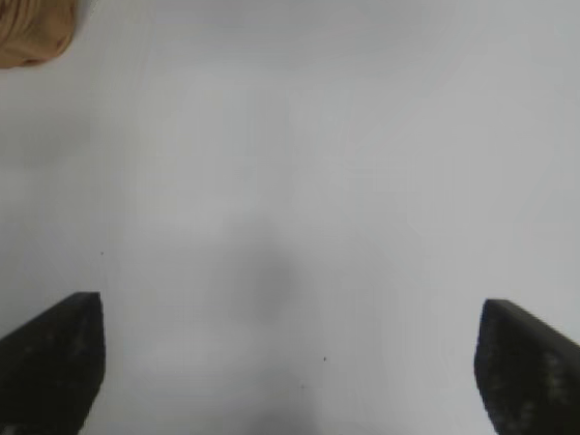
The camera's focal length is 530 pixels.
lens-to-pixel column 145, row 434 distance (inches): 10.9
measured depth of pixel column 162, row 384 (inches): 11.1
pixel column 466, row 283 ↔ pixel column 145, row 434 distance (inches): 7.2
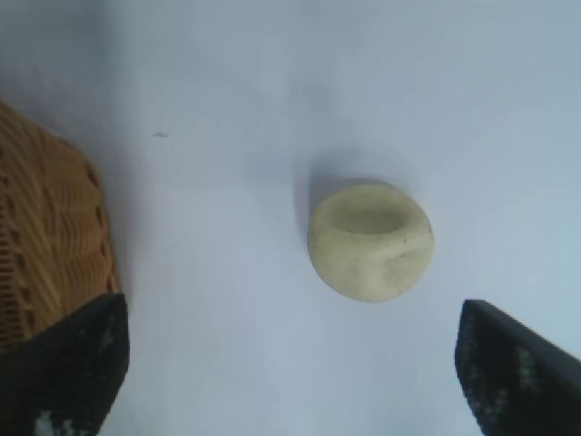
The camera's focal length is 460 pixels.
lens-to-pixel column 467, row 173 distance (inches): 9.2
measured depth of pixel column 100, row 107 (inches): 10.4
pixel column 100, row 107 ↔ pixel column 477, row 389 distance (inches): 9.3
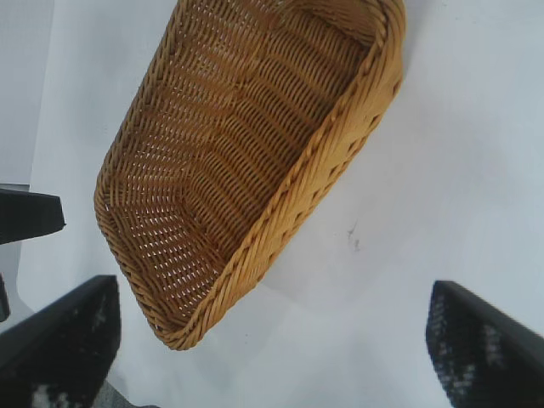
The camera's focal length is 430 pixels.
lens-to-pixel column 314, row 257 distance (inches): 13.3
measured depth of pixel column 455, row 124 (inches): 11.1
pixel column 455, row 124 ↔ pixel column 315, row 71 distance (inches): 4.7
